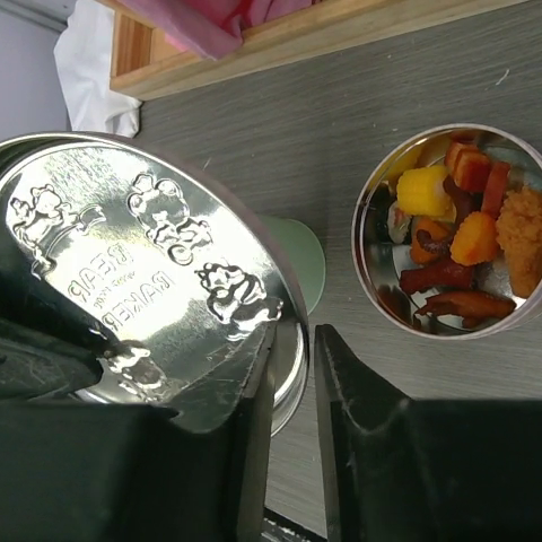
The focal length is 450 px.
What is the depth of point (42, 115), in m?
0.834
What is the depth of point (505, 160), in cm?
28.1
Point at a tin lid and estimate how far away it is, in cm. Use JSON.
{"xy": [134, 247], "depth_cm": 15.4}
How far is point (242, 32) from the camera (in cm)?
41.9
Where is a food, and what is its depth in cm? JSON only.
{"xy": [473, 247], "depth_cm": 28.1}
